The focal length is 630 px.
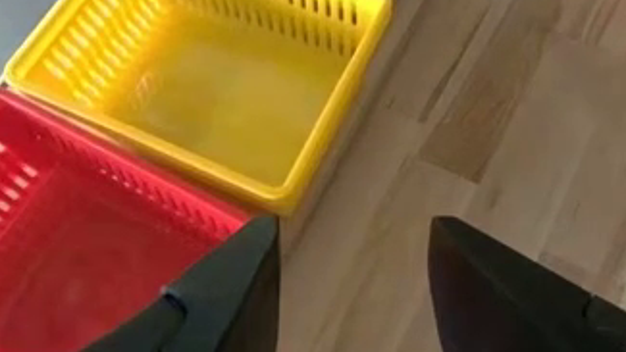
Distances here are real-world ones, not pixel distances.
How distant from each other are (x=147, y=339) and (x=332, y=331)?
0.904 ft

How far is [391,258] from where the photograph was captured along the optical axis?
13.52 inches

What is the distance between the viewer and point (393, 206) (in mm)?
356

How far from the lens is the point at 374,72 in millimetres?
388

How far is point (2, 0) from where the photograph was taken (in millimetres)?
1285

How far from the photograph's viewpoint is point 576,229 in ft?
1.108

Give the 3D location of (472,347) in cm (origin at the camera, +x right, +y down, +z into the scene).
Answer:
(2.2, 2.3, 8.6)

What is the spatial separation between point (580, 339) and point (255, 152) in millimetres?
310

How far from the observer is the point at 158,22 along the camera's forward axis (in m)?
0.384

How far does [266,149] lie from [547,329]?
0.306 m

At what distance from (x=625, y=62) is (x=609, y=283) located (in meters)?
0.141

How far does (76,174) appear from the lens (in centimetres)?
35.9

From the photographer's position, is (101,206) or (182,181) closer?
(182,181)

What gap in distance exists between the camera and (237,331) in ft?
0.221

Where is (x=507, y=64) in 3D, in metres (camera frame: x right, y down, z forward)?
(0.121, -0.070, 0.386)

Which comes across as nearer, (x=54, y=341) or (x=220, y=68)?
(x=54, y=341)

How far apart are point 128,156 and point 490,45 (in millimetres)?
239

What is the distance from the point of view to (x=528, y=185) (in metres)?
0.352

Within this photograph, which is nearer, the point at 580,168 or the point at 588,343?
the point at 588,343

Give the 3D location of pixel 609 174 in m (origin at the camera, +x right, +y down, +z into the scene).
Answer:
(0.166, -0.001, 0.349)

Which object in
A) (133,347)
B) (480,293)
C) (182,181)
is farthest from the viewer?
(182,181)

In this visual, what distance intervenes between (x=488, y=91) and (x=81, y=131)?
0.235 meters

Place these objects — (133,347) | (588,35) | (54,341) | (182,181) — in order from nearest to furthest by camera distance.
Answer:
(133,347)
(182,181)
(54,341)
(588,35)
